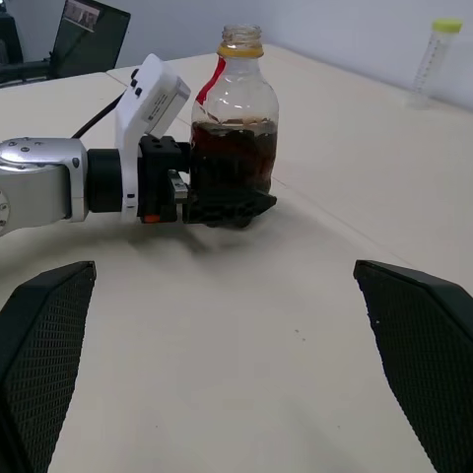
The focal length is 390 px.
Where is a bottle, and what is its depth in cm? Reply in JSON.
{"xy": [236, 107], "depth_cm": 27.3}
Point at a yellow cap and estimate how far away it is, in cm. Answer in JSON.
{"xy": [443, 25], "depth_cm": 51.1}
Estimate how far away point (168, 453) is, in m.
0.20
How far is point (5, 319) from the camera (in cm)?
6.7
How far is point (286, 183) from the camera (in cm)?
39.8
